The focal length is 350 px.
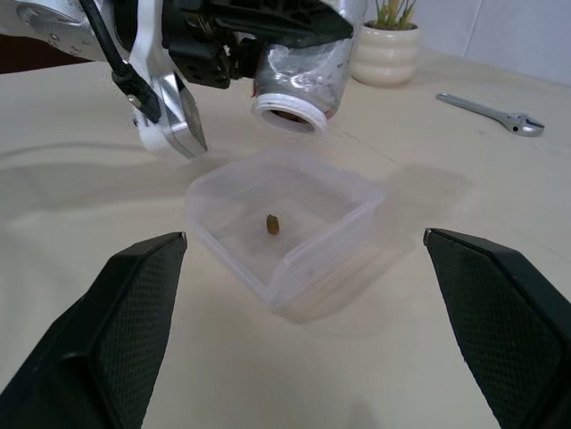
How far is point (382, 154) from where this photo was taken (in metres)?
0.385

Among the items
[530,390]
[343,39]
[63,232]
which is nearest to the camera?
[530,390]

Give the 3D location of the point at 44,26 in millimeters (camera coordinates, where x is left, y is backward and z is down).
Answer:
(139, -208, -109)

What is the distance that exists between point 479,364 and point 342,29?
0.488ft

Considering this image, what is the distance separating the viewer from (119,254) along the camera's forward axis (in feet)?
0.252

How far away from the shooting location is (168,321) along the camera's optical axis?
0.290 feet

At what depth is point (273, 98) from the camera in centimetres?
17.4

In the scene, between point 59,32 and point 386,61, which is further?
point 386,61

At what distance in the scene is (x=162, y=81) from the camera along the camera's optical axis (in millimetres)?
179

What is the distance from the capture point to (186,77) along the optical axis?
211 millimetres

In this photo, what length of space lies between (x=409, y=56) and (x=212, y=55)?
0.430 m

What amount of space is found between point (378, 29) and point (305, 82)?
15.75 inches

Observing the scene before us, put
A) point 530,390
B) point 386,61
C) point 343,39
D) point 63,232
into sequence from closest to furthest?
1. point 530,390
2. point 343,39
3. point 63,232
4. point 386,61

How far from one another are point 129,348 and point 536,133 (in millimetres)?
508

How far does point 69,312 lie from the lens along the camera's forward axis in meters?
0.062

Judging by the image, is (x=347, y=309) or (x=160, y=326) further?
(x=347, y=309)

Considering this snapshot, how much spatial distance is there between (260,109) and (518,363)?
0.151 m

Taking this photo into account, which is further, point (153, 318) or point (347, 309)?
point (347, 309)

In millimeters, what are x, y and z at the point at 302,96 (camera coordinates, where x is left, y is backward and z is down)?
(-12, -173, -56)

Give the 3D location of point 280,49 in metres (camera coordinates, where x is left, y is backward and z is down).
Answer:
(-0.001, -0.177, -0.081)

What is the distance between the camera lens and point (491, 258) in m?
0.073

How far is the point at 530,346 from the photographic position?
0.201 feet

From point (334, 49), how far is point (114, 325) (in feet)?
0.520
